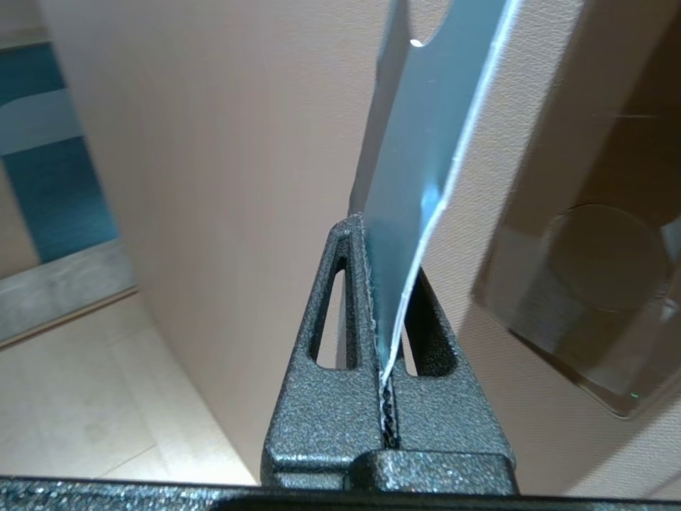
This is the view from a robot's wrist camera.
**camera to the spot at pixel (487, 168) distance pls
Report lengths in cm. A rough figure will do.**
It's roughly 17 cm from the lens.

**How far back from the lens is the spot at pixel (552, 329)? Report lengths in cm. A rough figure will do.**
That's 17 cm.

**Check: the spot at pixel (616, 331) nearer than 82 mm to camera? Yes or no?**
No

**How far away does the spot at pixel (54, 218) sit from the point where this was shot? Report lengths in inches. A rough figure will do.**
Roughly 56 in from the viewpoint.

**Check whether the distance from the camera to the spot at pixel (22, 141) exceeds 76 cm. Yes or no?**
Yes

